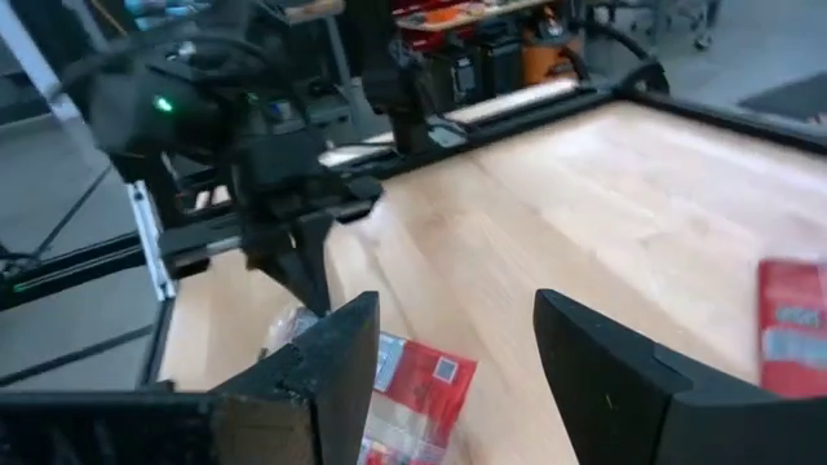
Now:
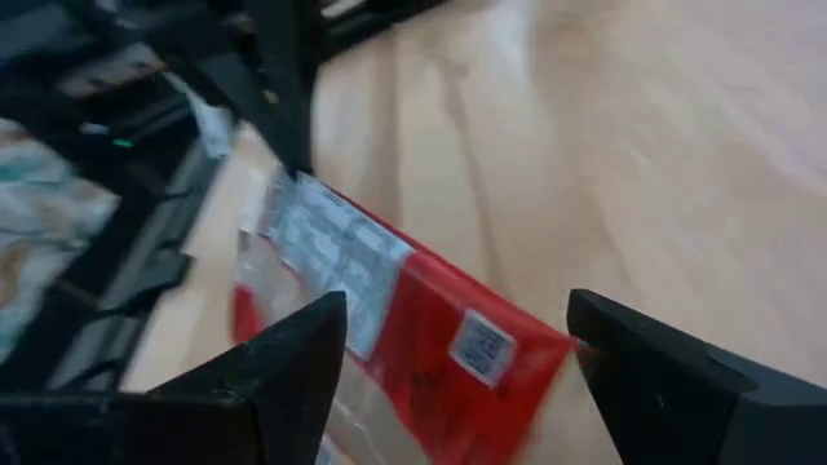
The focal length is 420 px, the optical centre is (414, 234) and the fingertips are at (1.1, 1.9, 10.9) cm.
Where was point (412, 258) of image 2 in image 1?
[409, 342]
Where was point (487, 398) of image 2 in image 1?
[449, 387]
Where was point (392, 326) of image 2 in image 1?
[400, 373]
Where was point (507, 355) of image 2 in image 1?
[455, 371]
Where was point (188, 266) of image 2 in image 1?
[173, 386]
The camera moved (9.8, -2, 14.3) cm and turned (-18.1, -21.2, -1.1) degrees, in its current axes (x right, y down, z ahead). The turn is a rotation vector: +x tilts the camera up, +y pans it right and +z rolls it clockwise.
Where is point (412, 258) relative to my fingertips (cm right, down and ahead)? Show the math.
Same point in image 1: (409, 342)
Lens distortion: small
With the camera's turn undone = (409, 342) rotated by (18.1, 21.2, 1.1) degrees = (569, 209)
Shift in x = 569 - 412 = 157 px
Pixels from centre = 569 - 414 = 155 px
Depth = (focal length × move right - pixels from centre × move ahead) / shift = (420 × 9.8 - 155 × 14.3) / 157 = (4116 - 2216.5) / 157 = 1899.5 / 157 = 12.1 cm
Right of the camera = (x - centre x) × depth / focal length = (412 - 414) × 12.1 / 420 = -0.1 cm
Down from the camera = (y - centre y) × depth / focal length = (258 - 234) × 12.1 / 420 = 0.7 cm
Offset = (right, down, depth) - fingertips = (-0.1, 0.7, 12.1) - (1.1, 1.9, 10.9) = (-1.2, -1.2, 1.2) cm
If I closed now, would that point be between the fingertips? no
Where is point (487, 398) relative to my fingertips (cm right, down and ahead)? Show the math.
Same point in image 1: (449, 387)
Lens distortion: small
With the camera's turn undone = (449, 387) rotated by (18.1, 21.2, 1.1) degrees = (610, 257)
Shift in y = 257 - 398 = -141 px
Pixels from centre = 257 - 234 = 23 px
Depth = (focal length × move down - pixels from centre × move ahead) / shift = (420 × (-2) - 23 × 14.3) / (-141) = (-840 - 328.9) / (-141) = -1168.9 / (-141) = 8.3 cm
Right of the camera = (x - centre x) × depth / focal length = (487 - 414) × 8.3 / 420 = 1.4 cm
Down from the camera = (y - centre y) × depth / focal length = (398 - 234) × 8.3 / 420 = 3.2 cm
Offset = (right, down, depth) - fingertips = (1.4, 3.2, 8.3) - (1.1, 1.9, 10.9) = (0.3, 1.3, -2.6) cm
If I closed now, would that point be between the fingertips? maybe
